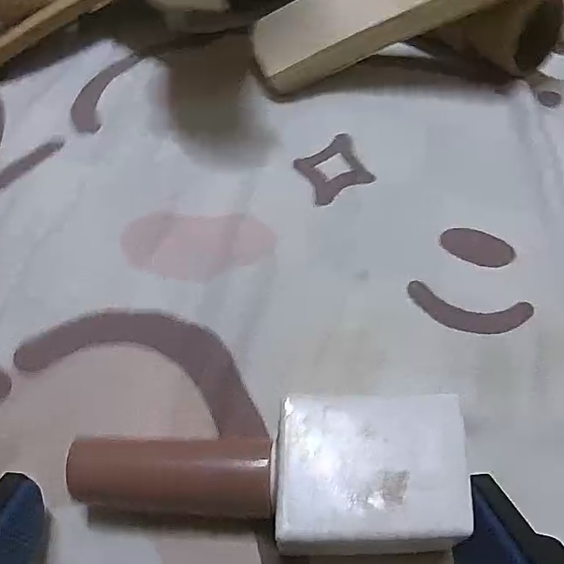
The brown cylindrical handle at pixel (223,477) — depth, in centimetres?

It's roughly 10.5cm from the lens.

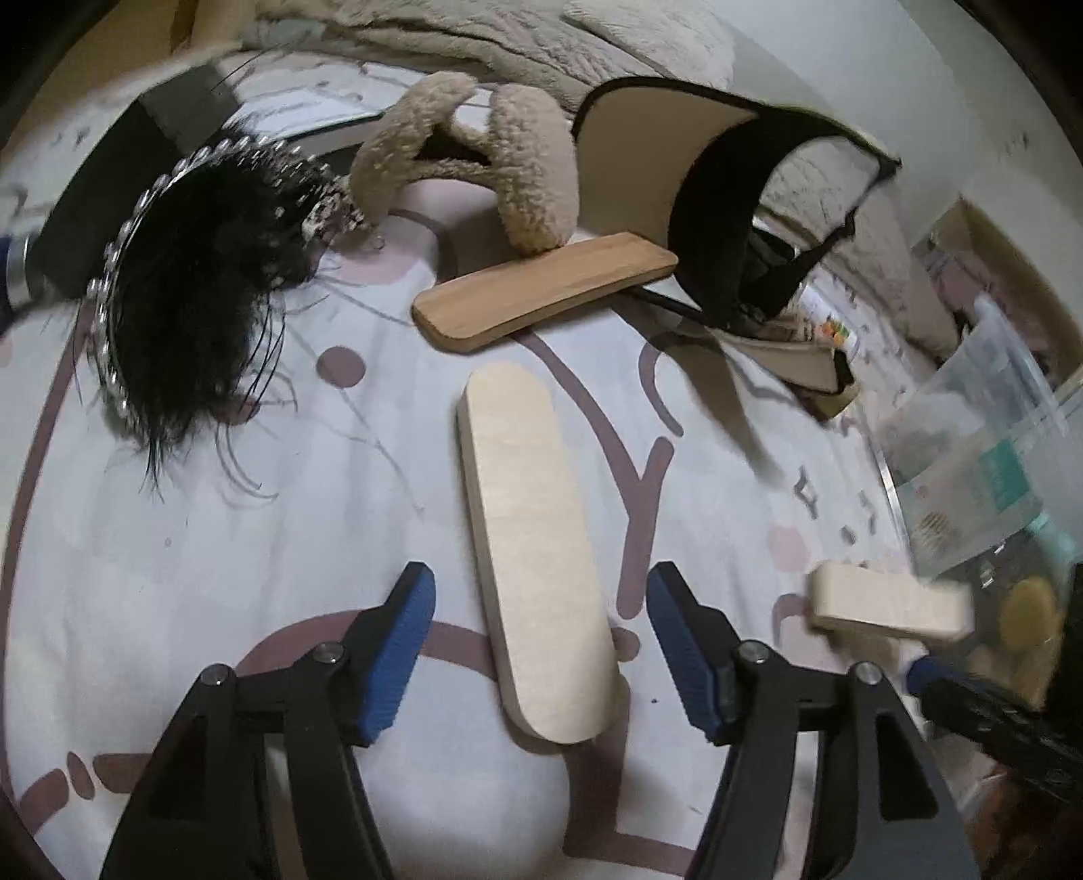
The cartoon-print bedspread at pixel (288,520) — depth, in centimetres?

It's roughly 10.8cm from the lens.

